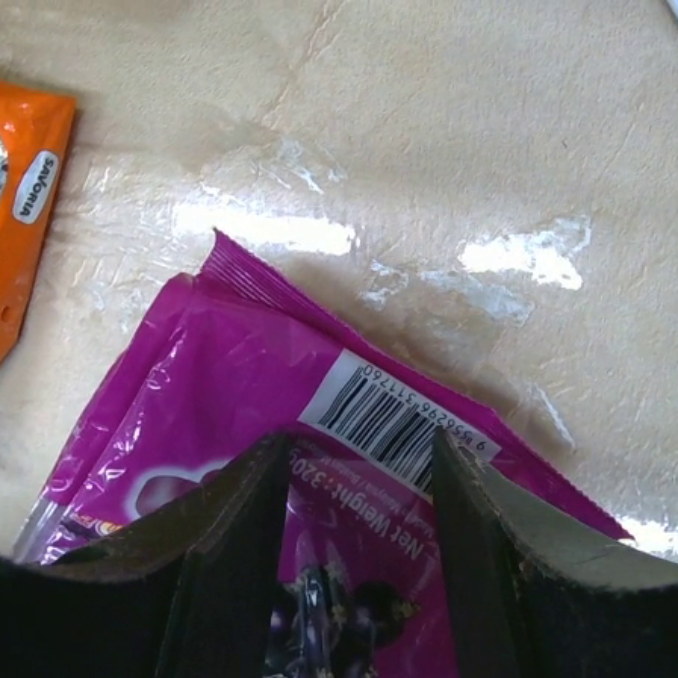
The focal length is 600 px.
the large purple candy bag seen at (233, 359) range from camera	5.5 in
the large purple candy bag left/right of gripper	Left
